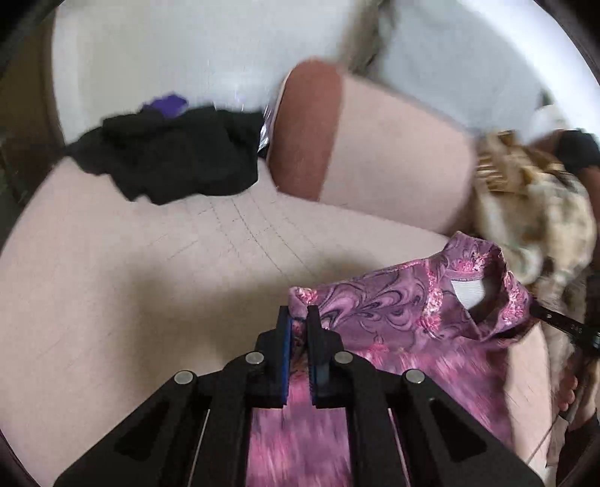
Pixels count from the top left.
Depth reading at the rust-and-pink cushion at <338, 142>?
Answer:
34.1 centimetres.
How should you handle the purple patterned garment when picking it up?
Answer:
Pinch a fold of the fabric firmly and lift it slowly so it doesn't snag or slip.
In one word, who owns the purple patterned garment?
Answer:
Unknown
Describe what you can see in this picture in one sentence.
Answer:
My black gripper is over a purple patterned garment on a pale pink sofa, with a black cloth and a two-tone cushion further back and another gripper partly visible at the right.
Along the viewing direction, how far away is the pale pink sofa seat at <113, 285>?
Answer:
20.2 centimetres.
